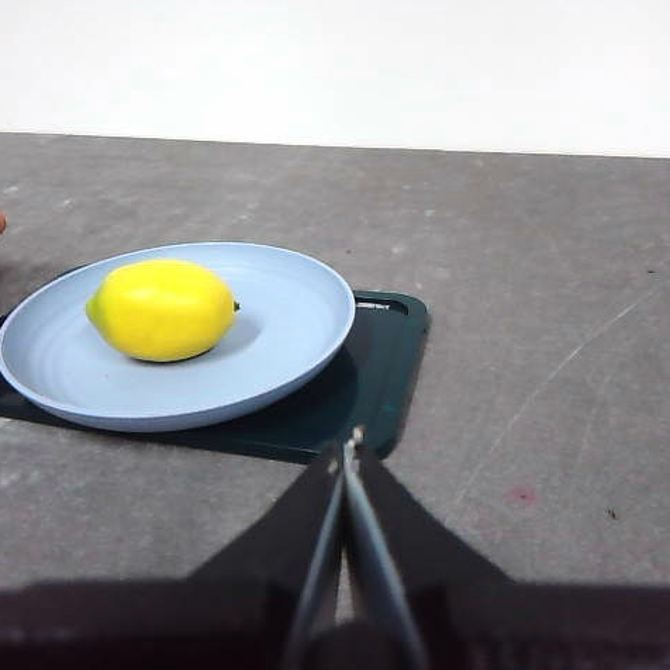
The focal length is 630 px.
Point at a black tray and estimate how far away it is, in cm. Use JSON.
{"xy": [363, 387], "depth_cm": 34.7}
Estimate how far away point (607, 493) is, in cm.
28.6
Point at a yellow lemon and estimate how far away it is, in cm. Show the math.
Pixel: (159, 310)
Edge pixels: (86, 310), (234, 310)
Size in the image = 234 - 86 = 148 px
True size ≈ 7.8 cm
Distance = focal length * true size / size in the image = 630 * 7.8 / 148 = 33.2 cm
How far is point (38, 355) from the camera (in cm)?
35.8
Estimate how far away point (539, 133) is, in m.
0.70
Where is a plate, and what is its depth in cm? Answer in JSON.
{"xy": [292, 327], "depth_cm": 38.7}
